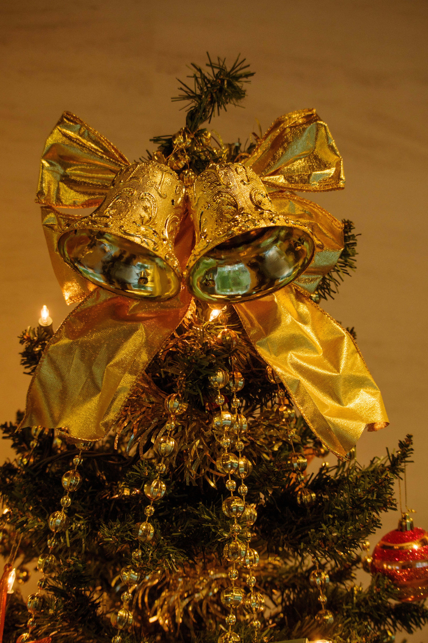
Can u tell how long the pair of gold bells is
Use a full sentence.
At its longest, the pair of gold bells measures roughly 0.174 m.
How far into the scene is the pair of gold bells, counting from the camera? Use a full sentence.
The pair of gold bells has a depth from the camera of 0.422 m.
